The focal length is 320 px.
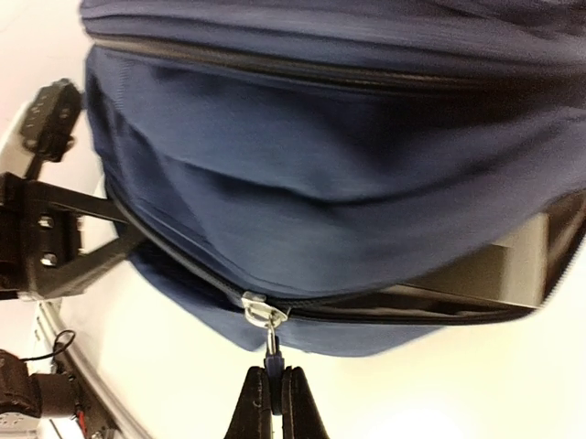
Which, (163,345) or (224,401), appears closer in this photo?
(224,401)

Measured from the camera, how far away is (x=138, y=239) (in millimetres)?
158

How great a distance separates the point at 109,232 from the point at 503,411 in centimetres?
45.2

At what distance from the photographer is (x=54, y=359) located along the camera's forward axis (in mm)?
358

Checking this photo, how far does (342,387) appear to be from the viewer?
0.612ft

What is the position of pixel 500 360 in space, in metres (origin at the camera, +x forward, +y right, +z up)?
(0.142, 0.125, -0.082)

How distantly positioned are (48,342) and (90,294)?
0.589 feet

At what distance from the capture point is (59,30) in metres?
0.346

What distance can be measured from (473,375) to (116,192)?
226 millimetres

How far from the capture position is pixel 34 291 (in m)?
0.129

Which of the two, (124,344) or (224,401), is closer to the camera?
(224,401)

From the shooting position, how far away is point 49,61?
1.154 feet

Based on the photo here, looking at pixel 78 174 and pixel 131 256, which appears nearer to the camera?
pixel 131 256

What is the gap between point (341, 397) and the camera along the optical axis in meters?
0.184

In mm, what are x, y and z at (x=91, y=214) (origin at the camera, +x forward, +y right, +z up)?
(152, -108, 3)

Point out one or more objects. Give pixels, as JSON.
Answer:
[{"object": "silver slider", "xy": [259, 308]}]

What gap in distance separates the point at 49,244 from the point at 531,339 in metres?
0.278

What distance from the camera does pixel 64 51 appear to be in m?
0.365
